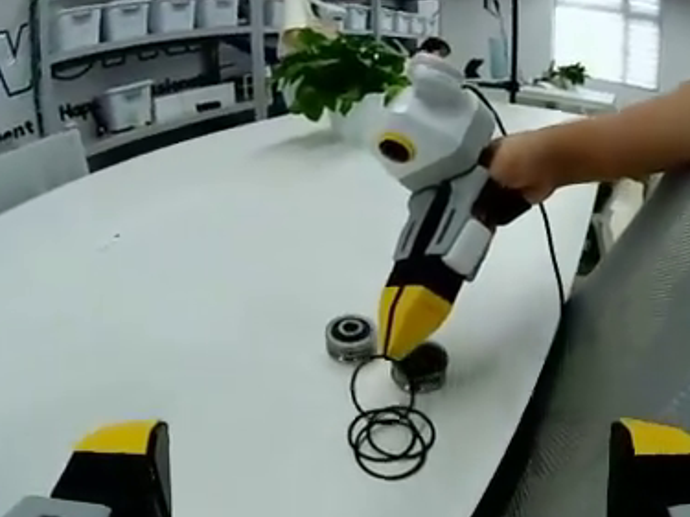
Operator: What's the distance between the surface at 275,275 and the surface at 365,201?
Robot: 227mm
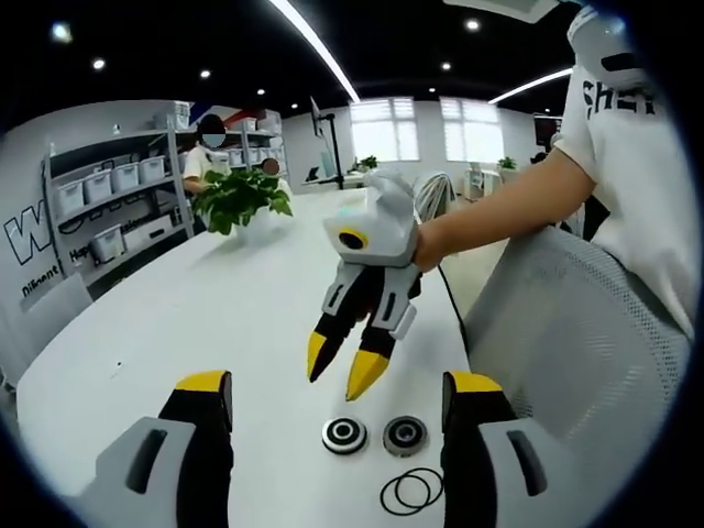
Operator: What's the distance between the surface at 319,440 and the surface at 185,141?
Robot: 3287mm
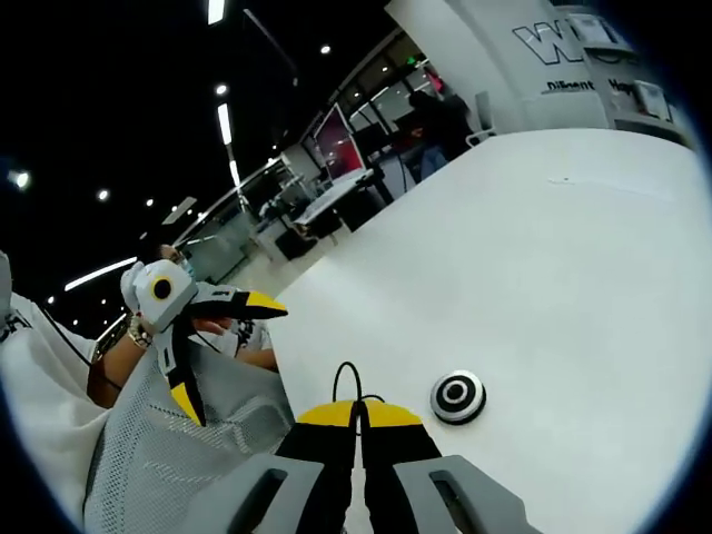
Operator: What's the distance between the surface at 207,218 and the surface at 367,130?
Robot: 3833mm
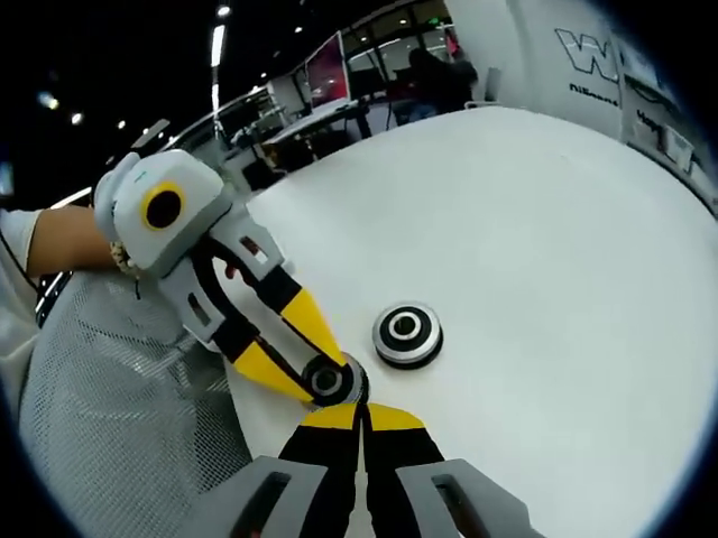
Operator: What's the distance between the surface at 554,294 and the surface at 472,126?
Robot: 541mm
